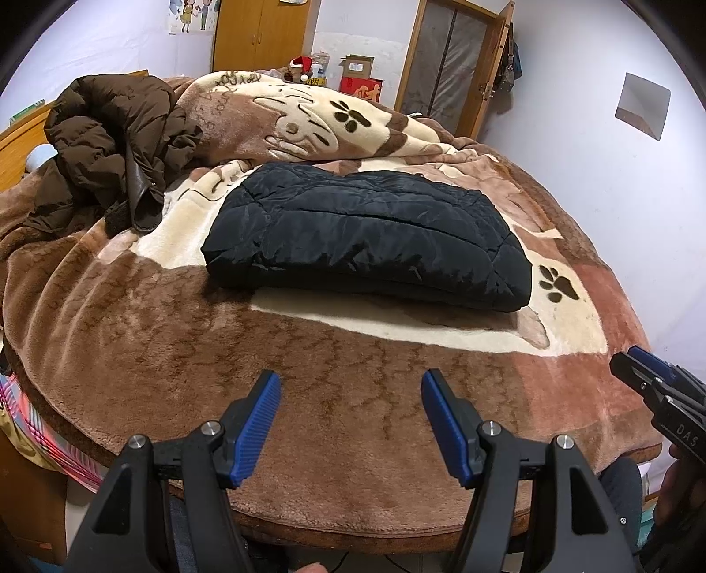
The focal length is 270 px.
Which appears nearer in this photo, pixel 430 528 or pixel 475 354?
pixel 430 528

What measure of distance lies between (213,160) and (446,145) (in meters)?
0.836

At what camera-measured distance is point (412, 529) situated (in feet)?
0.600

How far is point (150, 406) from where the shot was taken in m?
0.212

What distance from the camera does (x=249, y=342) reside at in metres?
0.301

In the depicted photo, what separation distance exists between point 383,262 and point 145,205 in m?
0.477

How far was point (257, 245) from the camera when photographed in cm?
31.0

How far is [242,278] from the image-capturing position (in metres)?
0.327

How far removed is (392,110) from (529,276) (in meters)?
0.768

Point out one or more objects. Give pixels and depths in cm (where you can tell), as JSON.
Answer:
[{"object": "brown puffer jacket", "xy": [110, 146]}, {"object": "black quilted jacket", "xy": [366, 238], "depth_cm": 32.3}]

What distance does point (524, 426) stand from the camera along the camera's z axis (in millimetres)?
268

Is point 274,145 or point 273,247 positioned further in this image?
point 274,145

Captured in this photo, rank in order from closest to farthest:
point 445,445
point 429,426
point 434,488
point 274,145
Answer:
point 445,445 → point 434,488 → point 429,426 → point 274,145

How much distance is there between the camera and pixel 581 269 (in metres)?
0.512

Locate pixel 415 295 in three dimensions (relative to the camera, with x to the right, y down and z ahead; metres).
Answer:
(0.089, -0.010, 0.356)

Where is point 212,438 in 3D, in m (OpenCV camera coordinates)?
(-0.041, 0.041, 0.067)

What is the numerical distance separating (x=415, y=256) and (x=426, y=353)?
126mm

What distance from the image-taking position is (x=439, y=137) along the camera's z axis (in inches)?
34.25
